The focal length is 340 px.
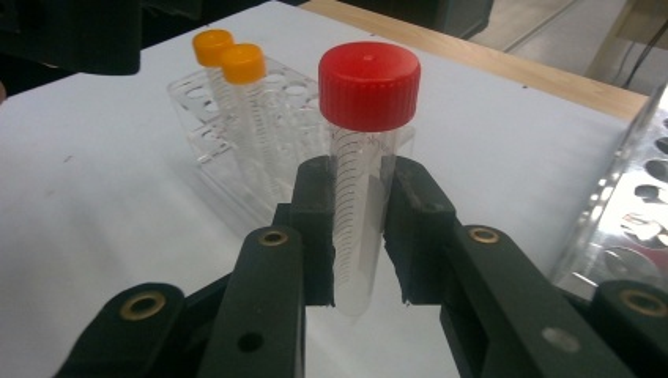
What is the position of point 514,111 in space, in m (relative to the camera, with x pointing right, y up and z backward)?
(0.173, 0.075, -0.327)

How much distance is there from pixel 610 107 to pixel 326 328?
1.237ft

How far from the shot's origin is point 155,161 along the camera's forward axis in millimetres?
293

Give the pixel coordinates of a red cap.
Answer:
[367, 87]

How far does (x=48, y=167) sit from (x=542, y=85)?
50.5cm

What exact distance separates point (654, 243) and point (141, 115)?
1.289ft

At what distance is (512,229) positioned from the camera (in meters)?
0.236

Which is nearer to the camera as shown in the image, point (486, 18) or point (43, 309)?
point (43, 309)

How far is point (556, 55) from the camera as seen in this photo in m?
1.822

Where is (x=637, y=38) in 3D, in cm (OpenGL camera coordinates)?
(101.6, 50.3, -114.1)

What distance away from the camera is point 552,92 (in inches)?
15.04

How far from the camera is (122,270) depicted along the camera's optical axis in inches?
8.76

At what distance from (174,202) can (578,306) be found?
0.850 ft

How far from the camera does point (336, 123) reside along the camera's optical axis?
2.67 inches

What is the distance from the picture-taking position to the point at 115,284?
21.6cm

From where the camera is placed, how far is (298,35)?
453mm

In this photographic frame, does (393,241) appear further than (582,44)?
No

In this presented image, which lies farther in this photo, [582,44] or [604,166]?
[582,44]
